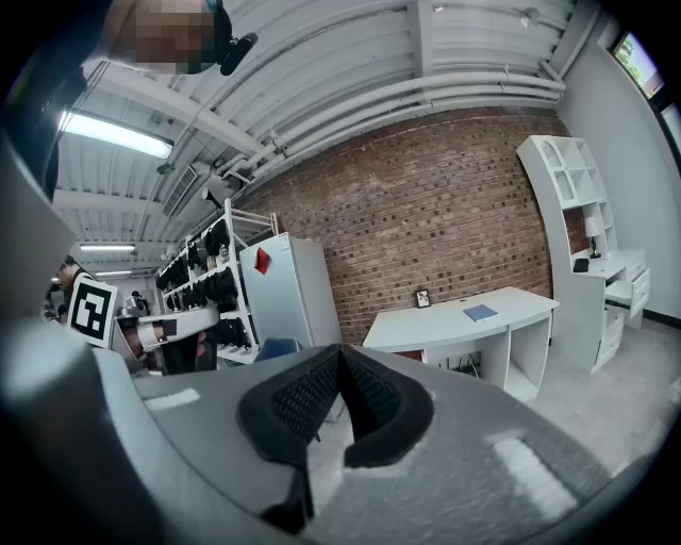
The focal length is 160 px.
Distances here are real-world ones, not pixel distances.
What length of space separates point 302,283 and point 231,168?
1.60m

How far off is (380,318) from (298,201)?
1.42 meters

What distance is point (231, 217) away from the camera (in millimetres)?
1158

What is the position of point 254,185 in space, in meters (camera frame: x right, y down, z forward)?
(-1.102, -1.054, 1.826)

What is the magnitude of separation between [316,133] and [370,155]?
0.55m

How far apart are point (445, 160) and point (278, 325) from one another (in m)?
1.92

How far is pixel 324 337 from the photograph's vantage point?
45.14 inches

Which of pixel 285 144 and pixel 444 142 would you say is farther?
pixel 285 144

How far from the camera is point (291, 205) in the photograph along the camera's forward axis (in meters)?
1.68

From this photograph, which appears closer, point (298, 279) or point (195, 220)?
point (298, 279)

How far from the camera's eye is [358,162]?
1394mm

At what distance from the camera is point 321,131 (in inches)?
48.05

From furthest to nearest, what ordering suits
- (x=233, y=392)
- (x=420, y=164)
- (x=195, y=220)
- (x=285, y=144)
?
(x=195, y=220) → (x=285, y=144) → (x=420, y=164) → (x=233, y=392)

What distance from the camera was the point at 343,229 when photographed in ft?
4.87

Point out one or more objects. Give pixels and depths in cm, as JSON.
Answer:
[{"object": "desk", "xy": [468, 326], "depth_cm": 71.0}]

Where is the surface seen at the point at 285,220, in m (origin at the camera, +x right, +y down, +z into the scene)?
(-0.600, -0.512, 1.707)

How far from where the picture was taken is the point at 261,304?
1.10 meters

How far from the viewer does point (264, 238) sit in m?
1.74
